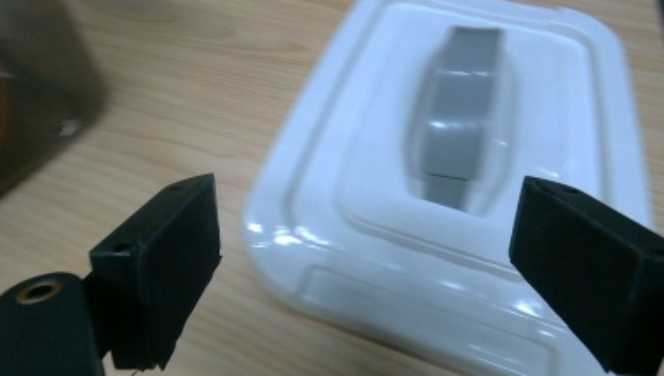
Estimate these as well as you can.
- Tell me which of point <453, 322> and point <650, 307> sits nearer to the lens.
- Closer: point <650, 307>
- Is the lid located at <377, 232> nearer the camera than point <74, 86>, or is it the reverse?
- Going with the lid located at <377, 232>.
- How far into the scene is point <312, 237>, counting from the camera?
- 157 millimetres, roughly.
